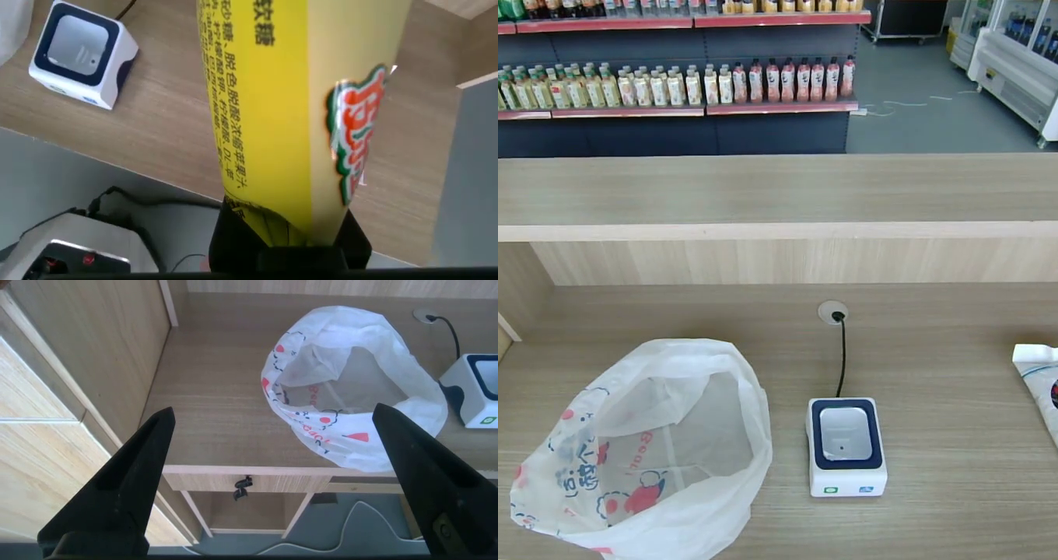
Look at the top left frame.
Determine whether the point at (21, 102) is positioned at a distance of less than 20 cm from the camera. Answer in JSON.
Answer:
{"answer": false}
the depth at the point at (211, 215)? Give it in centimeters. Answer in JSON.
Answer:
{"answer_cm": 106.8}
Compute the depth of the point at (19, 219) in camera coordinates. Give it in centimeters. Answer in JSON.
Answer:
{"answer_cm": 93.9}
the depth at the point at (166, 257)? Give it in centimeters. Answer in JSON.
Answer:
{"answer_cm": 100.0}
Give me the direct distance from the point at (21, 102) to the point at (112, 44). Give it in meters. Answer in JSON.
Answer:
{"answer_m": 0.172}
